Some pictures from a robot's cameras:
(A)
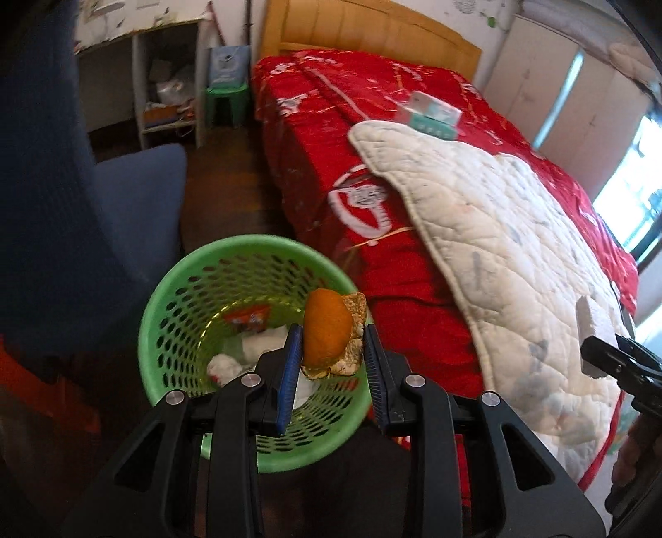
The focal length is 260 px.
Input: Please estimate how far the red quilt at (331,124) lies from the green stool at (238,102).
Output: 110.8 centimeters.
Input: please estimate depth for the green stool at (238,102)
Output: 126.1 centimeters.
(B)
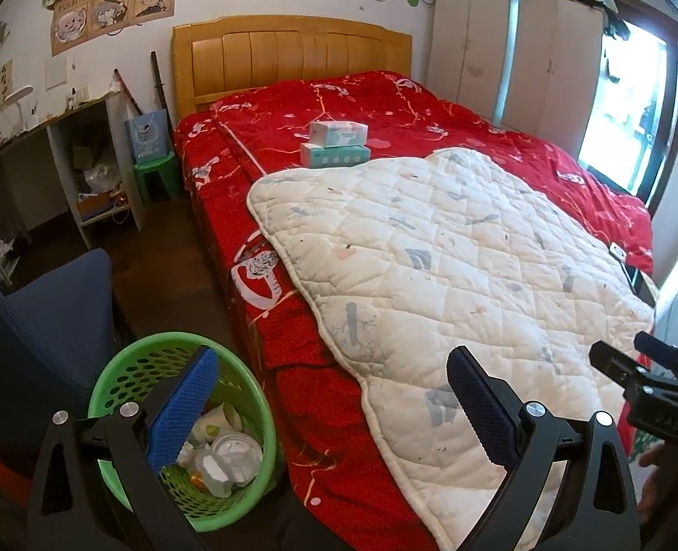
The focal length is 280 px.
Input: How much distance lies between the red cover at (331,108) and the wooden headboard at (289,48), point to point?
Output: 67.3 centimeters.
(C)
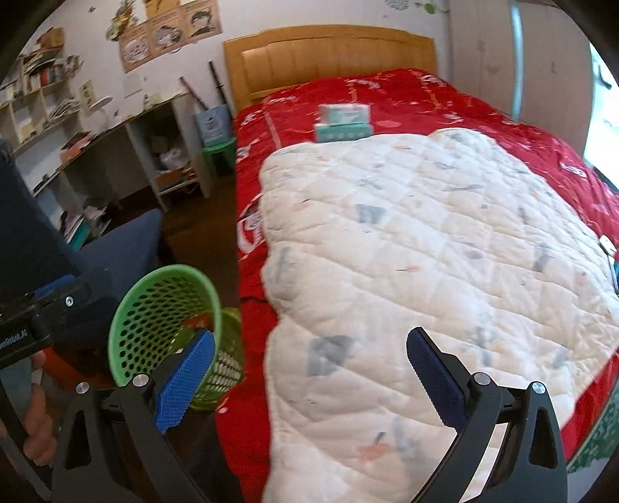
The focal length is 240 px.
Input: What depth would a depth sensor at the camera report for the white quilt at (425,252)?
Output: 26.1 centimeters.
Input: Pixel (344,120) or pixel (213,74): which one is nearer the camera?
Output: Pixel (344,120).
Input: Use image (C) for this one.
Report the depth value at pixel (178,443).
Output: 56.2 centimeters.
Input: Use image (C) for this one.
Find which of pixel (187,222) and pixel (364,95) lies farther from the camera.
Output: Pixel (187,222).
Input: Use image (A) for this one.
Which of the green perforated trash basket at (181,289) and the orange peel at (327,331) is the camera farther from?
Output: The green perforated trash basket.
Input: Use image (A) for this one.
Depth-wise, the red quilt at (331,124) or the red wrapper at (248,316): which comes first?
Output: The red wrapper.
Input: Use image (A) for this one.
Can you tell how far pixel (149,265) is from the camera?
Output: 27.6 centimeters.
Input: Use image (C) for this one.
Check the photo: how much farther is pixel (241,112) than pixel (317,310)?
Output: 115.3 centimeters.
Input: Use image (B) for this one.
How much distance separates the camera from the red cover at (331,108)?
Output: 122.8 centimeters.
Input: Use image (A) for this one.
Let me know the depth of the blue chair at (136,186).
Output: 35.0 centimeters.
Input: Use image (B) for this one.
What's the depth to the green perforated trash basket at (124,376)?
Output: 30.9 centimeters.
